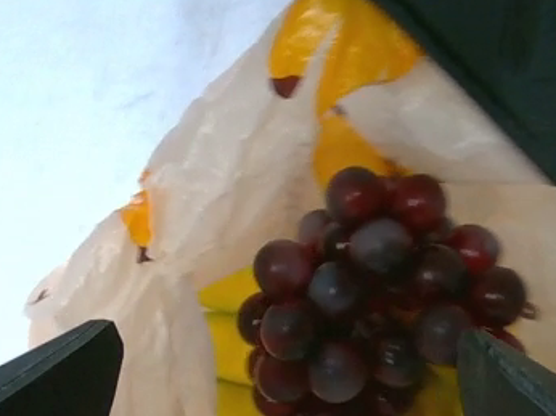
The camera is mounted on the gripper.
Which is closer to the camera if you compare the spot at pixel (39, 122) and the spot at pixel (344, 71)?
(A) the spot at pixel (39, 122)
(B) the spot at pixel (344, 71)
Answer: B
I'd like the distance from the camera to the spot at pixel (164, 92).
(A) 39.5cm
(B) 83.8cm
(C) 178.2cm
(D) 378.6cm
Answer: A
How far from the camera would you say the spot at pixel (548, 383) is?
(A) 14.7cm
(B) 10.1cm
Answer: B
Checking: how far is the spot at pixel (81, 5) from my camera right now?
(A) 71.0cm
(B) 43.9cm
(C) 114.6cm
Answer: B
